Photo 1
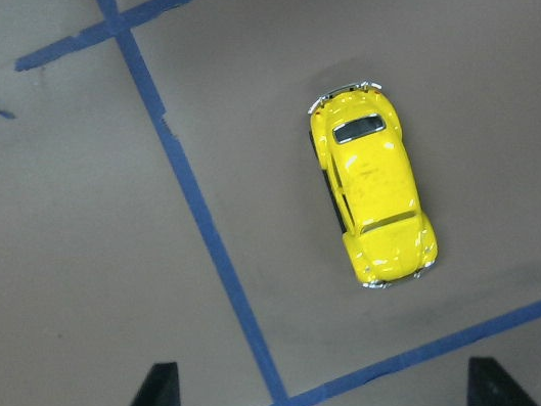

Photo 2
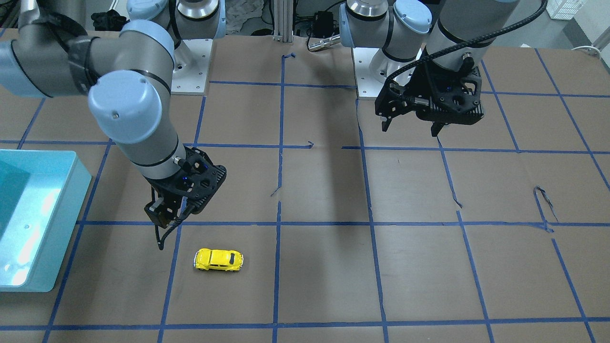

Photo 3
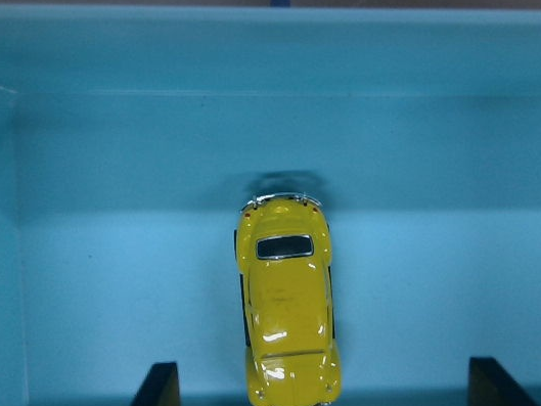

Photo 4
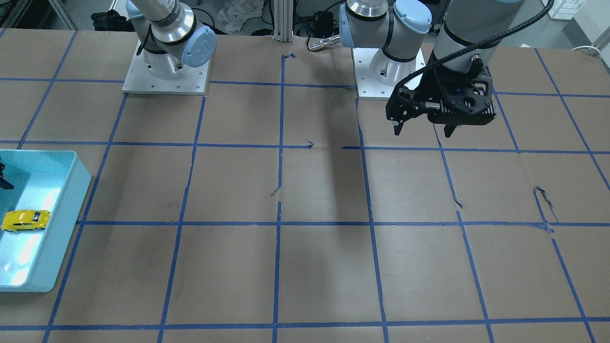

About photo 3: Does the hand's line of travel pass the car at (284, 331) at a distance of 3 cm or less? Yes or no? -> yes
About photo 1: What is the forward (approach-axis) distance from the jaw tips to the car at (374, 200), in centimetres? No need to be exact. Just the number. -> 9
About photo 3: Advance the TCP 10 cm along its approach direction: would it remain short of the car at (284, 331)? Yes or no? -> no
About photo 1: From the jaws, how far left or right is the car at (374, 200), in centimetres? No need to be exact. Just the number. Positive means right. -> 3
